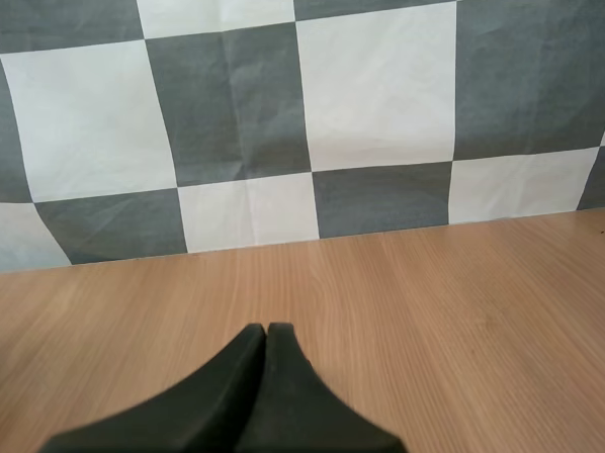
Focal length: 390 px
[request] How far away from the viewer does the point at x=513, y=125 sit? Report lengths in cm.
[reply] 40.7
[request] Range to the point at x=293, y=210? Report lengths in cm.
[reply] 46.1
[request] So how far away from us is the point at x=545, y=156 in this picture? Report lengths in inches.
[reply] 16.5
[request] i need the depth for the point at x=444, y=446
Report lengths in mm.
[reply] 230
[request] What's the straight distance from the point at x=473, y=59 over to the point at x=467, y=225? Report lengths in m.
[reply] 0.182
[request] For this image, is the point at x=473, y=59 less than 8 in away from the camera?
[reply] Nope.
